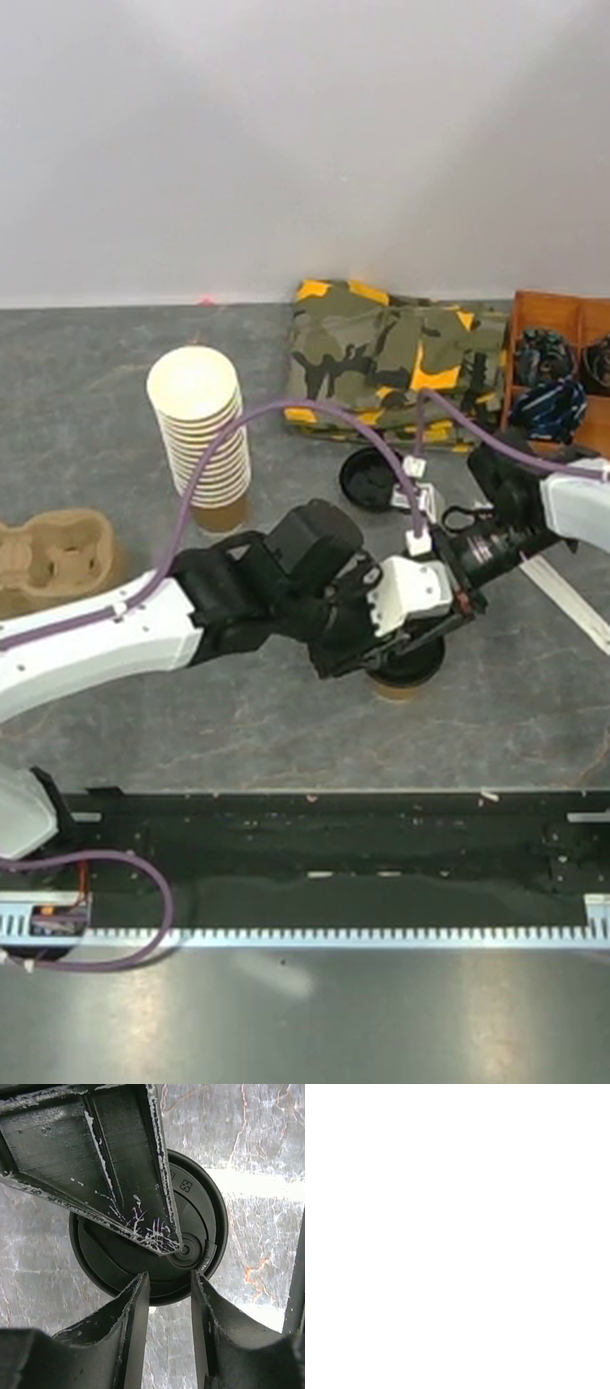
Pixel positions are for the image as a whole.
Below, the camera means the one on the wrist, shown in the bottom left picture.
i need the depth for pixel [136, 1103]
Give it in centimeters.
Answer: 10.3
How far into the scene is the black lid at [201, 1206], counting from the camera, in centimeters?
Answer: 15.5
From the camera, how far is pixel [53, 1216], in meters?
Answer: 0.261
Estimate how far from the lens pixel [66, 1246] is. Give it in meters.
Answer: 0.261
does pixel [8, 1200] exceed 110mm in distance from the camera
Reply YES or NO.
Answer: YES
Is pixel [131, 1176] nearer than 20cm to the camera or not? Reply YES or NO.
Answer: YES
